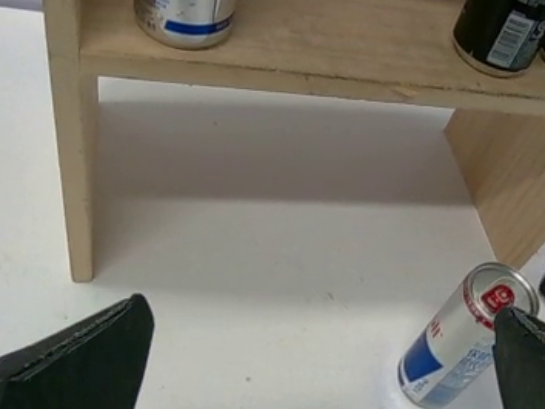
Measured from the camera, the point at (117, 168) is 553 millimeters away.
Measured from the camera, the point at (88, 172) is 403 millimeters away.
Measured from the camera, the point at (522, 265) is 576 millimeters away.
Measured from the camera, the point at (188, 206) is 541 millimeters away.
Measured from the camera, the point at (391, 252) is 553 millimeters away.
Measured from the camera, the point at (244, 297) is 494 millimeters away.
